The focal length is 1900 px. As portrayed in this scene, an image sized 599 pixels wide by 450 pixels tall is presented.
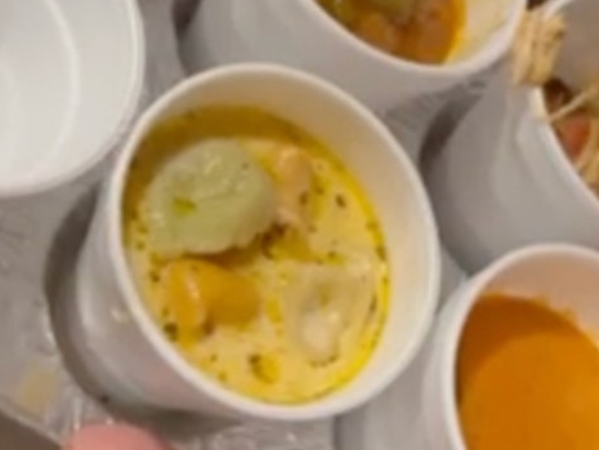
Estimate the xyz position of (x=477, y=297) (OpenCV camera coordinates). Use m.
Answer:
(0.06, 0.02, 0.63)

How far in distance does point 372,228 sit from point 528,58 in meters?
0.08

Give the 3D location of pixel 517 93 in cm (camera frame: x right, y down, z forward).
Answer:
(7, -4, 65)

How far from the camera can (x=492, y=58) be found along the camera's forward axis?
2.14ft

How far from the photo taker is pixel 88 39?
0.59 m

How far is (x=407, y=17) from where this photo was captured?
0.68 meters

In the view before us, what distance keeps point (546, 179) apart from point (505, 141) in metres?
0.02

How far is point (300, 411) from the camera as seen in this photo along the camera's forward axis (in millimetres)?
572

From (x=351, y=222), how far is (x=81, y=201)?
0.09 m

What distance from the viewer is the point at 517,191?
655 mm

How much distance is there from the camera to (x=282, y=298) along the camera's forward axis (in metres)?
0.61

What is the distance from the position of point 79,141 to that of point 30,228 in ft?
0.20

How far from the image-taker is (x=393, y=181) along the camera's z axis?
62cm

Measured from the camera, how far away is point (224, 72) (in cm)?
60

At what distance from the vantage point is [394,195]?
625 millimetres

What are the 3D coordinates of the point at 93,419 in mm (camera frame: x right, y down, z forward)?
(-65, 62, 606)

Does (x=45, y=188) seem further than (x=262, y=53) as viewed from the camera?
No

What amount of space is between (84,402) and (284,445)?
0.07 meters

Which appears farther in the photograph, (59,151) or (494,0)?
(494,0)

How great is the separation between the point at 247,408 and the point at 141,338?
0.04 metres
